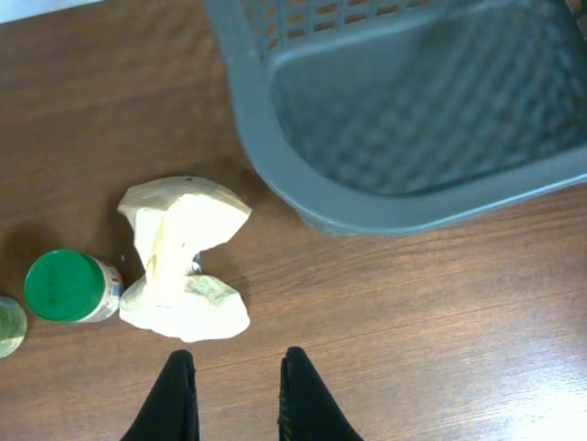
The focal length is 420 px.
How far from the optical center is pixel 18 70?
19.86 inches

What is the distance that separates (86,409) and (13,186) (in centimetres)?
27.0

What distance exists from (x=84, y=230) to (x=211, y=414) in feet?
0.810

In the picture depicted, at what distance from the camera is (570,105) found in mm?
496

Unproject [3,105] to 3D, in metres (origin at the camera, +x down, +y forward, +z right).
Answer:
(-0.144, 0.493, -0.363)

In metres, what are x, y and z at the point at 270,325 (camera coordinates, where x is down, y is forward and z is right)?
(0.112, 0.443, -0.025)

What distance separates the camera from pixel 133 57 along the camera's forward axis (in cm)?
51.3

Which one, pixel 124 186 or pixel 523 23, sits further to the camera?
pixel 523 23

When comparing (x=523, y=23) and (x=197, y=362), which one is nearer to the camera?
(x=197, y=362)

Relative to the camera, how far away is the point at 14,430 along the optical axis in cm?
40.9

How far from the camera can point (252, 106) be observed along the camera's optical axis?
19.8cm

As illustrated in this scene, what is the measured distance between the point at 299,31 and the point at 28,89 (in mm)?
342

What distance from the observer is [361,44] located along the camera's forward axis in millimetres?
503

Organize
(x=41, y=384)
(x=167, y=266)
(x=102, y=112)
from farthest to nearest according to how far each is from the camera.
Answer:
(x=102, y=112), (x=41, y=384), (x=167, y=266)

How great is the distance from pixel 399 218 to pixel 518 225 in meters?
0.353

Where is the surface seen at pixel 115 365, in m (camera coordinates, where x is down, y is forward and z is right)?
(0.154, 0.427, -0.190)

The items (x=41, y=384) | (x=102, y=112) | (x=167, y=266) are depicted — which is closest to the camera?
(x=167, y=266)

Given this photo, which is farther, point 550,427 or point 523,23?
point 523,23

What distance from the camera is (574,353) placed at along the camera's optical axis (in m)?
0.448

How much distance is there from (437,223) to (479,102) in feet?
1.193

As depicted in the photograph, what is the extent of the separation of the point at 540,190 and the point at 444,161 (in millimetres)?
290

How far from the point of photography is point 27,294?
35.9cm

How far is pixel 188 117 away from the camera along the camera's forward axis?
49.6 cm
